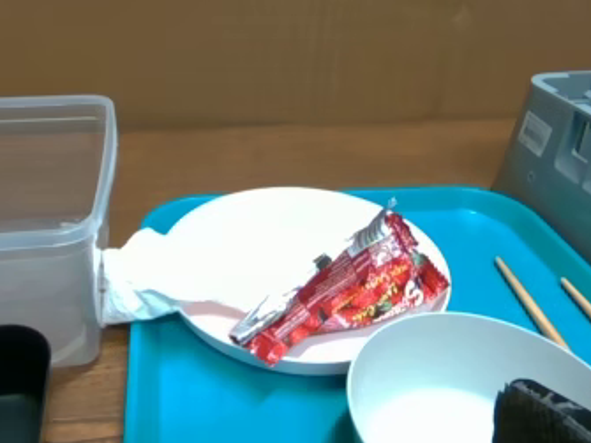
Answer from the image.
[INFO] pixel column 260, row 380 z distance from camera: 0.32 m
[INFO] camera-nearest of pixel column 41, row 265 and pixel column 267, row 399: pixel column 41, row 265
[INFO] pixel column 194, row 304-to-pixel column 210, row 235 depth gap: 0.09 m
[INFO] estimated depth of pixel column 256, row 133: 0.61 m
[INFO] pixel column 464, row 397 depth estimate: 0.30 m
